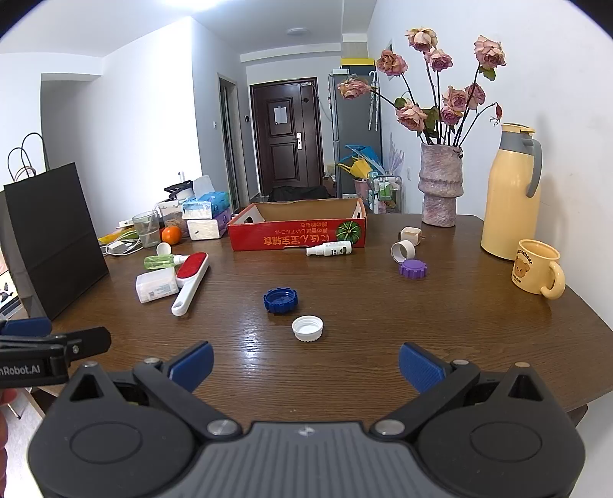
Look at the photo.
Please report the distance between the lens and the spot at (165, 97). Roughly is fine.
Around 241 centimetres

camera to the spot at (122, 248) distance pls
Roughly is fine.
Around 79 centimetres

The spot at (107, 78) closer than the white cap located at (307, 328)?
No

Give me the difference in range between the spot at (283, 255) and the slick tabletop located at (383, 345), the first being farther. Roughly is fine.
Around 29 centimetres

